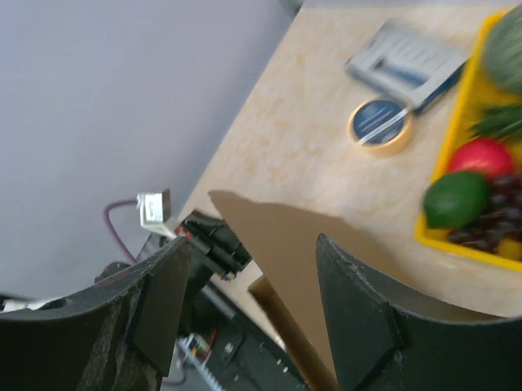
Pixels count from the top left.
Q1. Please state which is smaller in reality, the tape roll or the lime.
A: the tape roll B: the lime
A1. B

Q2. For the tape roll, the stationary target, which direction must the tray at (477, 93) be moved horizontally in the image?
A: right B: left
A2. B

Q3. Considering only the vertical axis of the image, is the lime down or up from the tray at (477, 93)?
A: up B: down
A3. B

